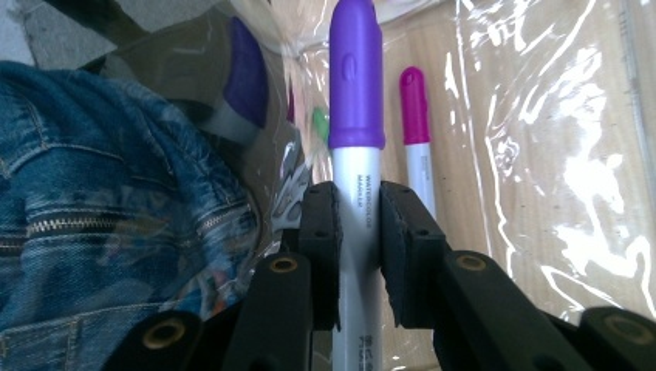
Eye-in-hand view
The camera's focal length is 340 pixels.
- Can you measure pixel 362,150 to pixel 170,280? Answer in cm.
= 20.1
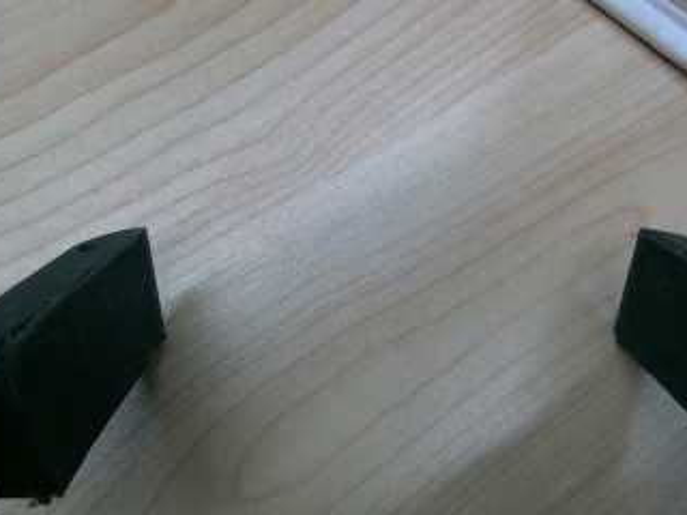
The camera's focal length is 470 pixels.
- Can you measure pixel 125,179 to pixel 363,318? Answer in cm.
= 6.4
